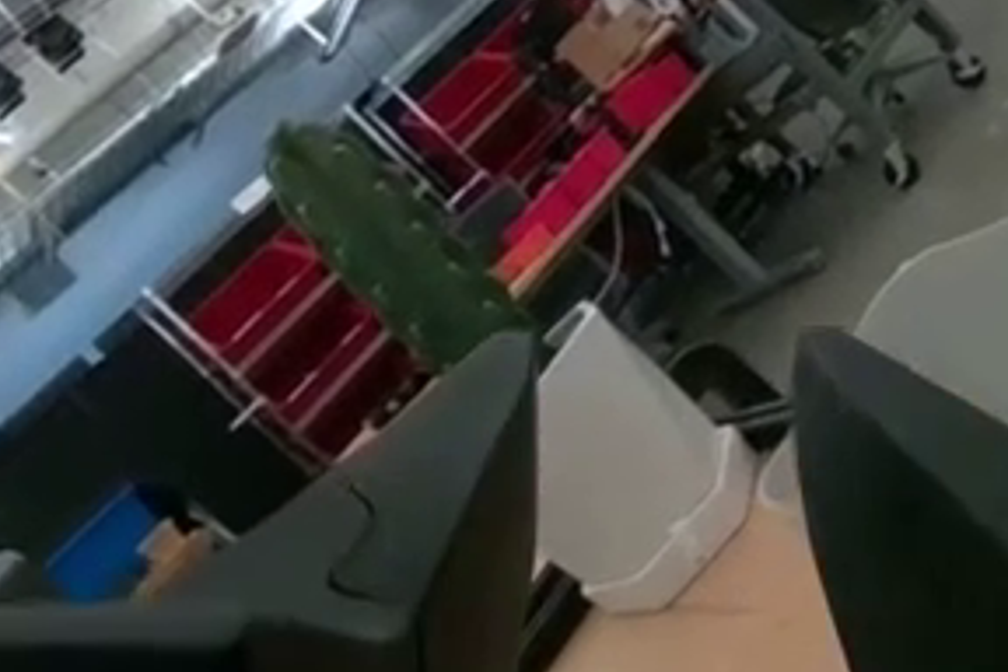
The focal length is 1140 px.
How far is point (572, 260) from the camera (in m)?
4.13
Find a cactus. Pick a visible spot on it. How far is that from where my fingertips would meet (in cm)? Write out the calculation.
Where the fingertips would meet: at (661, 376), depth ≈ 10.9 cm
Cactus: at (379, 232), depth ≈ 64.1 cm
Forward = object depth - fingertip depth = 64.1 - 10.9 = 53.2 cm
Right of the fingertips ≈ -10.7 cm
Down from the fingertips ≈ 1.0 cm
Distance = sqrt(forward^2 + right^2 + down^2) = sqrt(53.2^2 + (-10.7)^2 + 1.0^2) = 54.3 cm
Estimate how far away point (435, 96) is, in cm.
424.7
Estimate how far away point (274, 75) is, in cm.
471.3
